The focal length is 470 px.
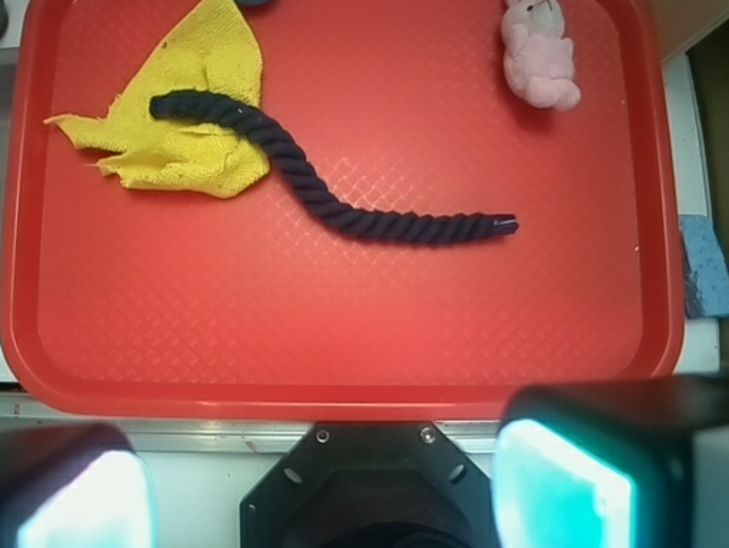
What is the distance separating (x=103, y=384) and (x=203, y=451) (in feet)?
0.240

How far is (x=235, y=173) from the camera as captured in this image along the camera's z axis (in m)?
0.271

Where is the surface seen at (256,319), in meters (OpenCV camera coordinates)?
(-0.065, 0.027, 0.280)

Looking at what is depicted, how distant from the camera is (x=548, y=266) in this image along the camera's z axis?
0.296 metres

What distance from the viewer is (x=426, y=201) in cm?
29.3

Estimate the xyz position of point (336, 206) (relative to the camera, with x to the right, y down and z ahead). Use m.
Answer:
(-0.016, -0.039, 0.276)

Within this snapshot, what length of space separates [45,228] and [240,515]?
21.4 cm

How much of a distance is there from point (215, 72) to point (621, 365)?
304 mm

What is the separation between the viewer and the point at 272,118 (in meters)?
0.291

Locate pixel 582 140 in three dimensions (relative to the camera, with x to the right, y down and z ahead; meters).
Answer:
(0.139, -0.084, 0.305)

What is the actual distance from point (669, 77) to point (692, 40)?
44 mm

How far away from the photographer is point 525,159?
11.84 inches

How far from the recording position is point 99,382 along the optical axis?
0.886 ft

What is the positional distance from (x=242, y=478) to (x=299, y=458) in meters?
0.040

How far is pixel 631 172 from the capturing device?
306 millimetres

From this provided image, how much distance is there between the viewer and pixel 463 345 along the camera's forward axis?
0.943 feet

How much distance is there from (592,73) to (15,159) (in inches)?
14.52

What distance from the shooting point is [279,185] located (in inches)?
11.29
